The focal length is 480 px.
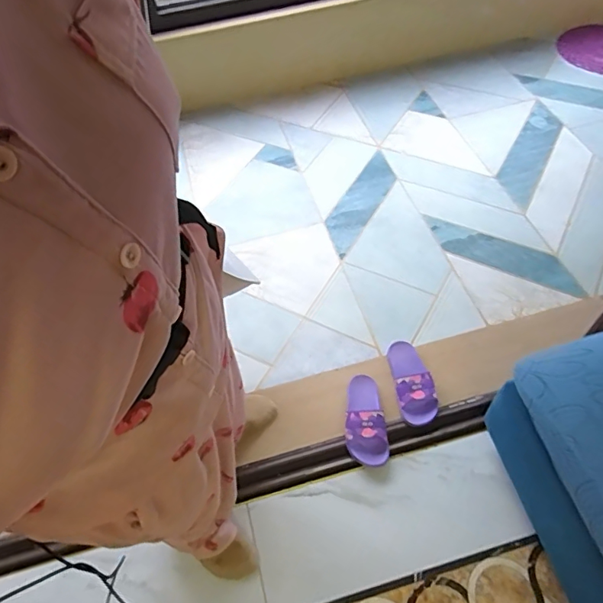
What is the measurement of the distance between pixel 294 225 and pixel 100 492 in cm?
142.7

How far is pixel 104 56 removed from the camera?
0.694ft

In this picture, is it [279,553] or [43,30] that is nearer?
[43,30]

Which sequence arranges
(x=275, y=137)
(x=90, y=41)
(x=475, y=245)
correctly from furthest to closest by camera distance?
(x=275, y=137) > (x=475, y=245) > (x=90, y=41)

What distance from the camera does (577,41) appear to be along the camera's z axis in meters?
2.34

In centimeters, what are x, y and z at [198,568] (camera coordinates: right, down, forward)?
(-22.5, 57.9, 104.6)

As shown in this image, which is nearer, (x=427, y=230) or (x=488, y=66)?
(x=427, y=230)

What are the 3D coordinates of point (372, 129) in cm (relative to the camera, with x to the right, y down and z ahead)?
(30.3, -73.9, 206.7)

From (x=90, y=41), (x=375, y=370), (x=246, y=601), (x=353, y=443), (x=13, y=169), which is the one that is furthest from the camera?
(x=375, y=370)

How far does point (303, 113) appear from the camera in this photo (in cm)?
211.0

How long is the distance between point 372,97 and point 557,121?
782 mm

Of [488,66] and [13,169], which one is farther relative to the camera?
[488,66]

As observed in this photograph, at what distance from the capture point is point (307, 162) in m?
1.98

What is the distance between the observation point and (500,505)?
1.06 meters

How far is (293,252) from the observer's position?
66.08 inches

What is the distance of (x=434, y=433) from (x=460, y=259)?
25.47 inches

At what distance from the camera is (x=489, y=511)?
1.06 metres

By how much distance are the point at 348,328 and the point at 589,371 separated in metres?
0.71

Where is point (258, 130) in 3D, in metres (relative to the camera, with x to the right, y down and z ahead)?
(-0.187, -0.743, 2.090)

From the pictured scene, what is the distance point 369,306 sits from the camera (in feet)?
4.86

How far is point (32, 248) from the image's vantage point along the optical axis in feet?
0.62

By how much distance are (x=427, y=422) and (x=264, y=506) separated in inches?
17.15

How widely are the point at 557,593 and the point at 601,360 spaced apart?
0.51m
